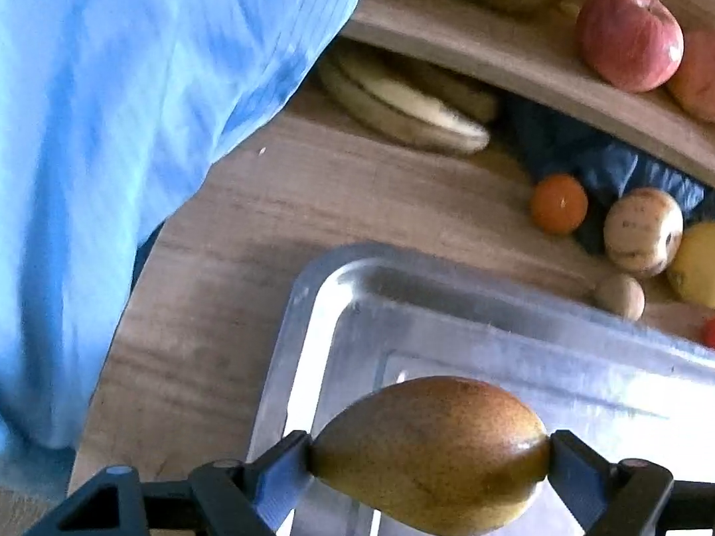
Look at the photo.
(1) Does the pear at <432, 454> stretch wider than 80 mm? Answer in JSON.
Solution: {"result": false}
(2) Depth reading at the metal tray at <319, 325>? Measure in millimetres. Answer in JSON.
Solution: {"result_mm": 200}
